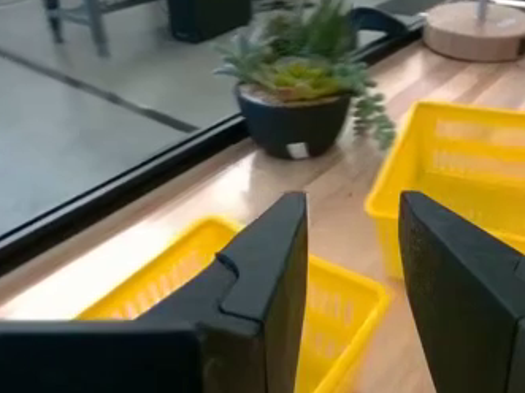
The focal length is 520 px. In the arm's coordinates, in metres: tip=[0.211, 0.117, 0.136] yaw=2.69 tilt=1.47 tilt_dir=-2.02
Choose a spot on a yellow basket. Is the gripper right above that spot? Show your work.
Yellow basket: pixel (346, 298)
Going straight down, the gripper lands: below the image
Gap right in the image: about 0.000 m
Gap up in the image: about 0.088 m
Image right, in the arm's axes = (cos(yaw), sin(yaw)) = (cos(2.69), sin(2.69)) = (-0.900, 0.436)
Image up, in the arm's axes = (-sin(yaw), cos(yaw)) = (-0.436, -0.900)
Move = gap right * image right + gap up * image up = 0.000 * (-0.900, 0.436) + 0.088 * (-0.436, -0.900) = (-0.038, -0.079) m
Target = tip + move = (0.211, 0.117) + (-0.038, -0.079) = (0.173, 0.038) m
Distance to move = sqrt((-0.038)^2 + (-0.079)^2) = 0.088 m
Lined up (within 0.02 m)? 0.088 >= 0.02, so no
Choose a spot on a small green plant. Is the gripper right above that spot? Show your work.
Small green plant: pixel (294, 61)
Going straight down, the gripper lands: below the image
Gap right in the image: about -0.030 m
Gap up in the image: about 0.322 m
Image right, in the arm's axes = (cos(yaw), sin(yaw)) = (cos(2.69), sin(2.69)) = (-0.900, 0.436)
Image up, in the arm's axes = (-sin(yaw), cos(yaw)) = (-0.436, -0.900)
Move = gap right * image right + gap up * image up = -0.030 * (-0.900, 0.436) + 0.322 * (-0.436, -0.900) = (-0.113, -0.303) m
Target = tip + move = (0.211, 0.117) + (-0.113, -0.303) = (0.098, -0.186) m
Distance to move = sqrt((-0.113)^2 + (-0.303)^2) = 0.323 m
Lined up (within 0.02 m)? 0.323 >= 0.02, so no
